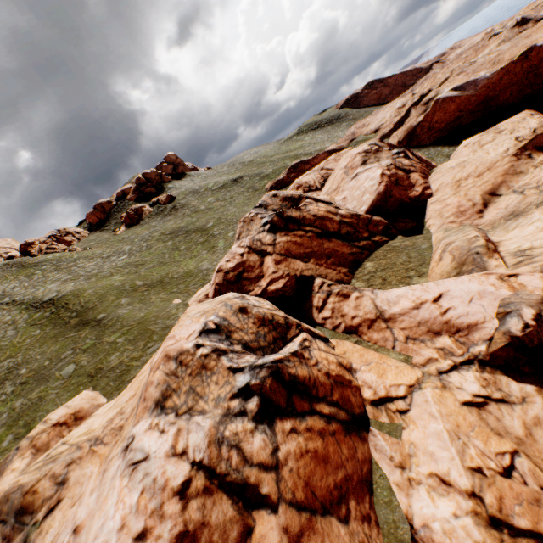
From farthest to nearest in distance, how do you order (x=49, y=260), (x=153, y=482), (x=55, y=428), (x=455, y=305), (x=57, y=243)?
(x=57, y=243) > (x=49, y=260) > (x=55, y=428) > (x=455, y=305) > (x=153, y=482)

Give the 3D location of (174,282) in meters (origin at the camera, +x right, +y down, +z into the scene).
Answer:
(-11.18, 1.22, 31.23)

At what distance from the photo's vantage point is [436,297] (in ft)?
50.8

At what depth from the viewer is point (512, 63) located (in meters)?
34.7

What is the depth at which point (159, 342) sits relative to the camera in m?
22.9

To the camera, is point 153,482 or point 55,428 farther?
point 55,428

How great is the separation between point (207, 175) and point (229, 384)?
7100 cm

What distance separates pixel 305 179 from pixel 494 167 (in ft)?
73.0

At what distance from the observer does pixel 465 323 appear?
44.5ft

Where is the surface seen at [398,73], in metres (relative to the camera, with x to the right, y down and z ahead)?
(35.01, -54.68, 74.94)

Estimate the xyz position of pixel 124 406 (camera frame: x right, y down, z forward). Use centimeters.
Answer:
(-800, 736, 1476)

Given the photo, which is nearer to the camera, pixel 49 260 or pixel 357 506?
pixel 357 506

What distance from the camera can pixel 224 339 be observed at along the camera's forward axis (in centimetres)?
1323

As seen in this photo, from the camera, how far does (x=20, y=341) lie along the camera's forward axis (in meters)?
28.6

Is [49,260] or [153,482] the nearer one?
[153,482]

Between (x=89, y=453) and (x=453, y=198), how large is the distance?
30718 mm

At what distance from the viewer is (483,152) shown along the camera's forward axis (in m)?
26.9

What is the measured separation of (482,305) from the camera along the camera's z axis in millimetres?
13617

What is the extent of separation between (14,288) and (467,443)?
53646 millimetres

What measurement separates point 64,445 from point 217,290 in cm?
1248

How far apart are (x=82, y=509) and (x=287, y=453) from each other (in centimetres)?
821

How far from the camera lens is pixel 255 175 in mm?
59219

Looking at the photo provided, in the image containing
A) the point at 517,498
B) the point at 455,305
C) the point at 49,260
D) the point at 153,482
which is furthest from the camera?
the point at 49,260
